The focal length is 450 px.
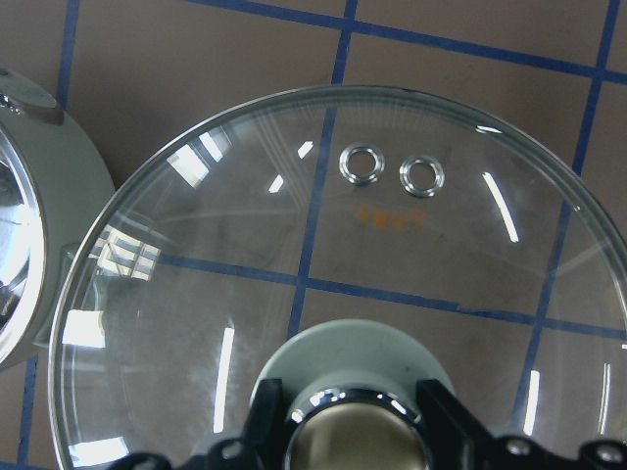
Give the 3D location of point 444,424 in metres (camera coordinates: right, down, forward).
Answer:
(0.035, 0.054, 0.126)

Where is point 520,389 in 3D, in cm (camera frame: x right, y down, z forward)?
(18.3, 14.3, 41.0)

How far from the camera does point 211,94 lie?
40.8cm

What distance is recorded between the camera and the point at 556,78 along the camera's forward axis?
0.411 m

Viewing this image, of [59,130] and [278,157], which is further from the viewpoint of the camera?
[59,130]

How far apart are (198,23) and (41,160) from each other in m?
0.186

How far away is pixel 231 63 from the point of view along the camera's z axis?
40.5 cm

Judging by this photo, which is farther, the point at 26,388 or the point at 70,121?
the point at 26,388

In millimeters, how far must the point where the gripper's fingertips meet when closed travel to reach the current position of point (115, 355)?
110

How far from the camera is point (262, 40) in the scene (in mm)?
403

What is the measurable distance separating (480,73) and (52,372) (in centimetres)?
39.5

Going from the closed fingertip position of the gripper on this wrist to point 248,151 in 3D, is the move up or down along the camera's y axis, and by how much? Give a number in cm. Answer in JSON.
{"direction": "up", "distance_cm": 9.5}

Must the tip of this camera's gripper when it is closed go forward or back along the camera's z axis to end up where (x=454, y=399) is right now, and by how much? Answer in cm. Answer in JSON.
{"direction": "back", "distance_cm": 2.5}

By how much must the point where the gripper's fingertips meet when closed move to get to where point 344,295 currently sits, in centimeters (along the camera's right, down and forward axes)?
(1.2, -0.3, 25.0)

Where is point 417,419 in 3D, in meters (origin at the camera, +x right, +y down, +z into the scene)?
(0.027, 0.052, 0.125)

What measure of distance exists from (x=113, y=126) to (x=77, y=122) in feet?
0.105

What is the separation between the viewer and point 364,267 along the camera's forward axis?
380 mm

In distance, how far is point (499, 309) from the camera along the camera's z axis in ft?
1.319

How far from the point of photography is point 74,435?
18.5 cm

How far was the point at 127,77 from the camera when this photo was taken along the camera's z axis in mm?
405

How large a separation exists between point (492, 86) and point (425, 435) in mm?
366

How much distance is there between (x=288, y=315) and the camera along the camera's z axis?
1.217ft

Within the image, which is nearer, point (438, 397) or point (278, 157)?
point (438, 397)

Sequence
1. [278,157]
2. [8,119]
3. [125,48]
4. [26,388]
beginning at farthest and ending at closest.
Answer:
[26,388], [125,48], [8,119], [278,157]

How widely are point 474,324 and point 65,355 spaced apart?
13.55 inches

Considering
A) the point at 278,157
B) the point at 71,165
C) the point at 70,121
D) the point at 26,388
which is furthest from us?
the point at 26,388

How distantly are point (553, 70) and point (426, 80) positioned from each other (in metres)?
0.116
